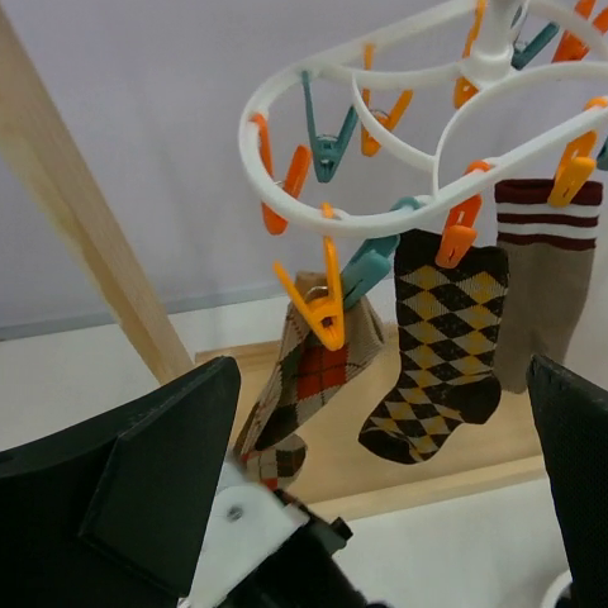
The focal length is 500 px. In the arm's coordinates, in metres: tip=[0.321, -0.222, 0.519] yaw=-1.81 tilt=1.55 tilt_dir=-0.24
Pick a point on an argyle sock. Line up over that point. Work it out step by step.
Argyle sock: at (449, 307)
Spot straight below the gripper: (349, 605)
Gap right in the picture ≈ 0.055 m
Gap up in the picture ≈ 0.133 m
Picture right, in the arm's axes = (cos(yaw), sin(yaw)) = (cos(-1.81), sin(-1.81)) = (-0.237, -0.972)
Picture up, in the arm's axes = (-sin(yaw), cos(yaw)) = (0.972, -0.237)
Move = gap right × picture right + gap up × picture up = 0.055 × (-0.237, -0.972) + 0.133 × (0.972, -0.237) = (0.116, -0.085) m
Target = tip + move = (0.321, -0.222) + (0.116, -0.085) = (0.437, -0.307) m
Distance to move = √(0.116² + (-0.085)²) = 0.144 m
Already lined up (within 0.02 m)? 0.144 ≥ 0.02, so no
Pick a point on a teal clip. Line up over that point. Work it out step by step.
Teal clip: at (327, 148)
Spot straight below the gripper: (349, 605)
Gap right in the picture ≈ -0.031 m
Gap up in the picture ≈ 0.195 m
Picture right, in the arm's axes = (cos(yaw), sin(yaw)) = (cos(-1.81), sin(-1.81)) = (-0.237, -0.972)
Picture up, in the arm's axes = (-sin(yaw), cos(yaw)) = (0.972, -0.237)
Move = gap right × picture right + gap up × picture up = -0.031 × (-0.237, -0.972) + 0.195 × (0.972, -0.237) = (0.197, -0.016) m
Target = tip + move = (0.321, -0.222) + (0.197, -0.016) = (0.518, -0.238) m
Distance to move = √(0.197² + (-0.016)²) = 0.198 m
Already lined up (within 0.02 m)? 0.198 ≥ 0.02, so no
